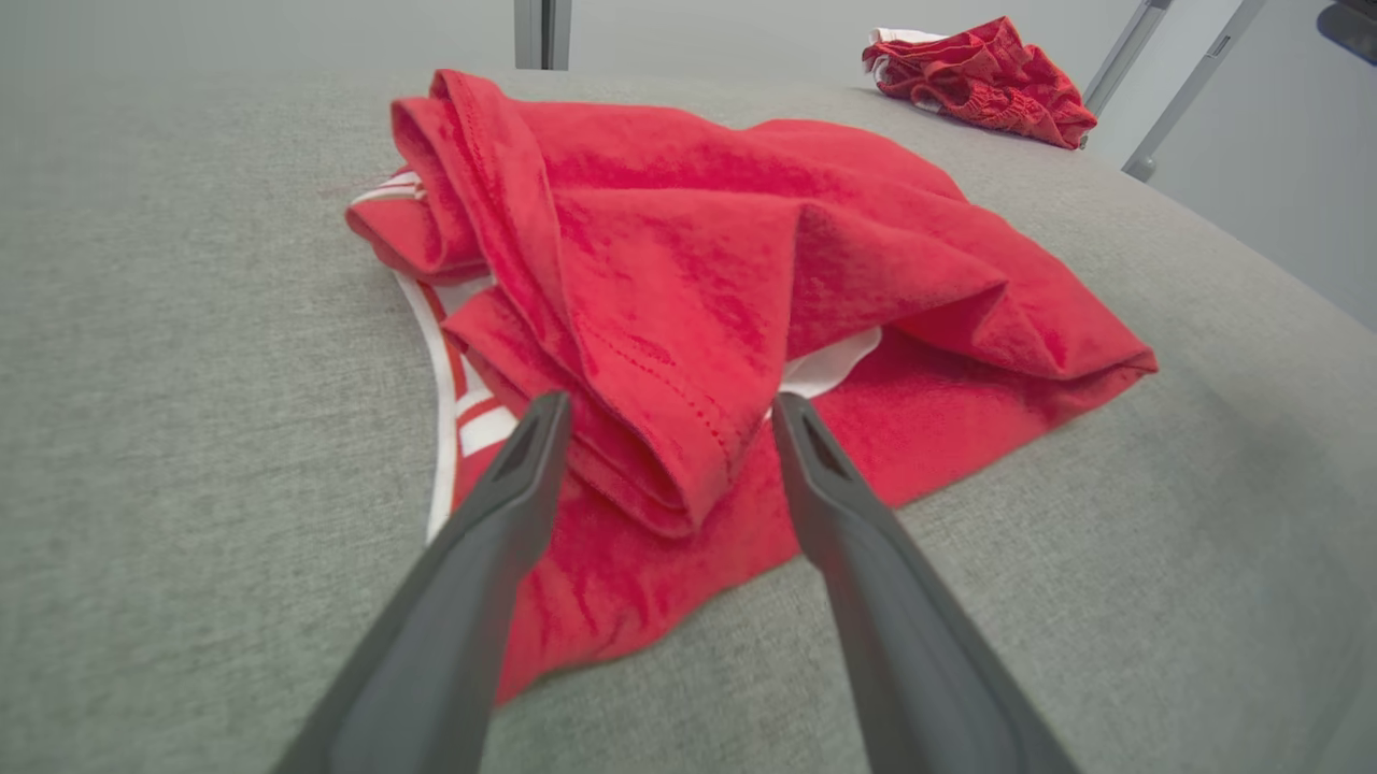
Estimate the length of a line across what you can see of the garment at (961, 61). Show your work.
Physical size ≈ 18.7 cm
Opposite edges: (873, 32), (1081, 101)
Apparent size = √((1081 − 873)² + (101 − 32)²) = 219 px
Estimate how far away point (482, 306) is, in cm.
13.4
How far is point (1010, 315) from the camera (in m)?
0.163
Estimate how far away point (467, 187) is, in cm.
13.9
